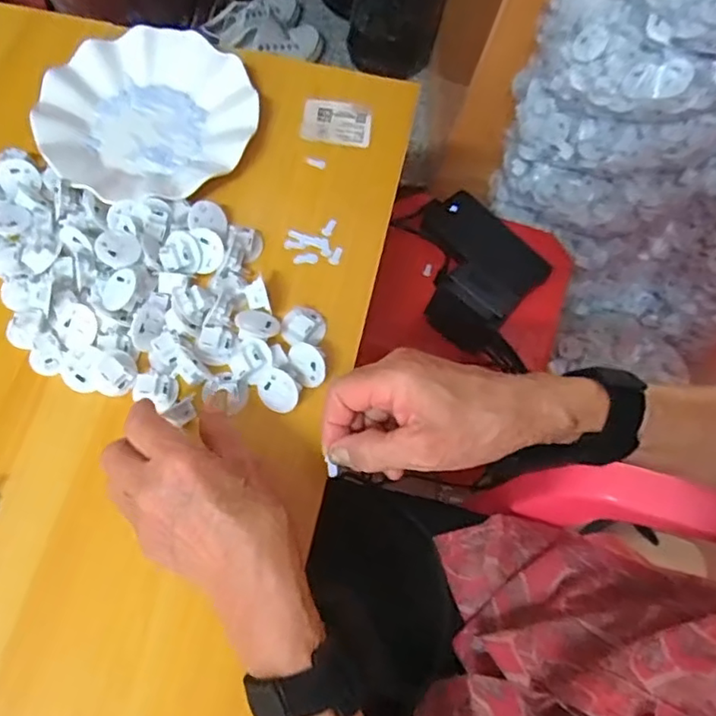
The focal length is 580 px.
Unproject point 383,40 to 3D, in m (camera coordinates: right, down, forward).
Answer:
(0.023, -0.580, 1.201)

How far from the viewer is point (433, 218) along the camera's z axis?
2.573 ft

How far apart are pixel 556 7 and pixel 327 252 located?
46.1 cm

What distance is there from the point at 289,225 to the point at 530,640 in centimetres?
34.8

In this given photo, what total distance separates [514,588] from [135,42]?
555 millimetres

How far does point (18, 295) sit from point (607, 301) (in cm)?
93.3

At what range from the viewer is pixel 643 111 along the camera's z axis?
733 millimetres

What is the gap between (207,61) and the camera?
53.3 cm

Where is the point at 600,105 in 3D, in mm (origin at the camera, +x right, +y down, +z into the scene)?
(240, -257, 721)

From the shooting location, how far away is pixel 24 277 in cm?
41.3

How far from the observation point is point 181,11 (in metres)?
1.137

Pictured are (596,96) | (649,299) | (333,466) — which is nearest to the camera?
(333,466)

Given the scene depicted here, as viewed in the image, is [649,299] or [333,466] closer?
[333,466]

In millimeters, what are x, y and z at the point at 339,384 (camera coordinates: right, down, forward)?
(-16, 19, 354)

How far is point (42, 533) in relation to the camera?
346 mm

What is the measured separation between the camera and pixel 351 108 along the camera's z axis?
556 millimetres

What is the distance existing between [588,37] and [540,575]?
55.6cm

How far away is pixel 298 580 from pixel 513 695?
17.7 centimetres

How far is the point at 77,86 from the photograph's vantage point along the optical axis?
503 mm

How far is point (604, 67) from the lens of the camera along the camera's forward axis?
701 mm

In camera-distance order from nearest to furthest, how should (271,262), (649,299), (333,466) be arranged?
(333,466) → (271,262) → (649,299)
